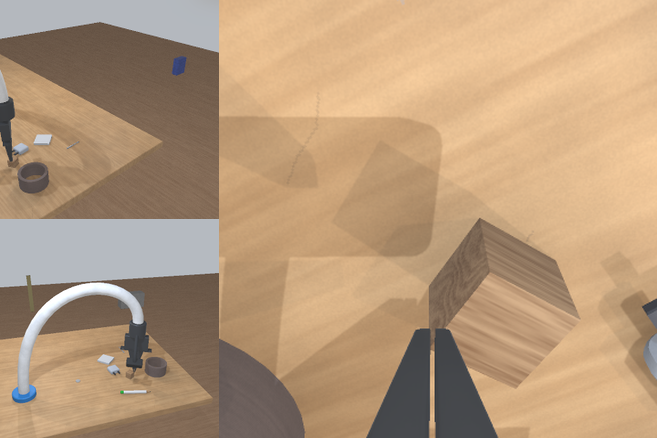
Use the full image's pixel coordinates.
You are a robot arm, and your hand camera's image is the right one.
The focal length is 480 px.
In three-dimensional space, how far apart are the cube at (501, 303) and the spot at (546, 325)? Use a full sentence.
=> The actual distance between the cube at (501, 303) and the spot at (546, 325) is close to 0.013 metres.
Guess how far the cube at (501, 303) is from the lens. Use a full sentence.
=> The distance from the camera to the cube at (501, 303) is 0.113 metres.
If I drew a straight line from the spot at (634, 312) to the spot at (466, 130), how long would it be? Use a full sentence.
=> As the crow flies, the spot at (634, 312) to the spot at (466, 130) is 0.080 metres.
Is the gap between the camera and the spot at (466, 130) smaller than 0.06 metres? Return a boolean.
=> False
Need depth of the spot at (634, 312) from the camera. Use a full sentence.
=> In camera coordinates, the spot at (634, 312) has a depth of 0.149 metres.
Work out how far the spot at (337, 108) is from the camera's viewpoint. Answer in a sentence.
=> The camera's distance to the spot at (337, 108) comes out to 0.119 metres.
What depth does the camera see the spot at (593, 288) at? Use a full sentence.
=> The range from the camera to the spot at (593, 288) is 0.145 metres.
